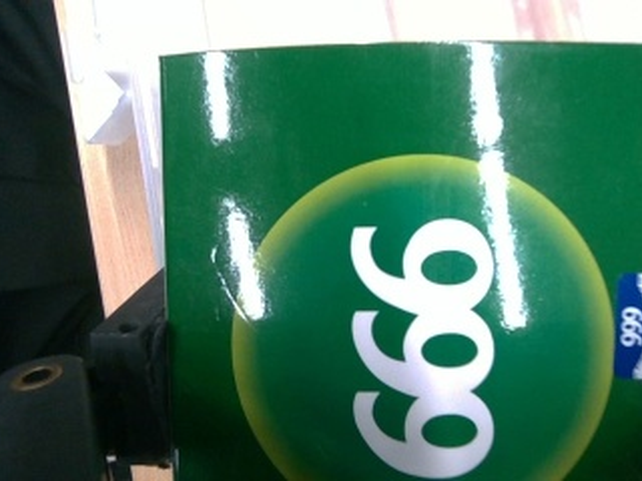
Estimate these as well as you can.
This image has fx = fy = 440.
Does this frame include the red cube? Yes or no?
no

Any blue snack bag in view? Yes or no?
no

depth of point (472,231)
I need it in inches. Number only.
2.5

